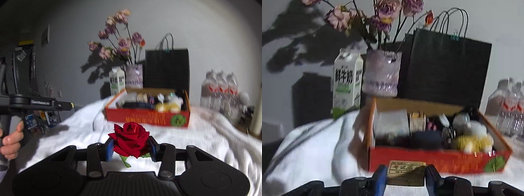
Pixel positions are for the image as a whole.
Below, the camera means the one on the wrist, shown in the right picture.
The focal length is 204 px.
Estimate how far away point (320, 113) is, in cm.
82.6
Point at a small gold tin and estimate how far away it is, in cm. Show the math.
Position in the image: (407, 173)
Edge pixels: (405, 186), (407, 161)
Size in pixels = √((407 - 405)² + (186 - 161)²) = 25 px
Physical size ≈ 1.8 cm
Depth = focal length × physical size / size in pixels = 204 × 1.8 / 25 = 14.7 cm
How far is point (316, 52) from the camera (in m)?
0.737
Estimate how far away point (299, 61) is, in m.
0.753
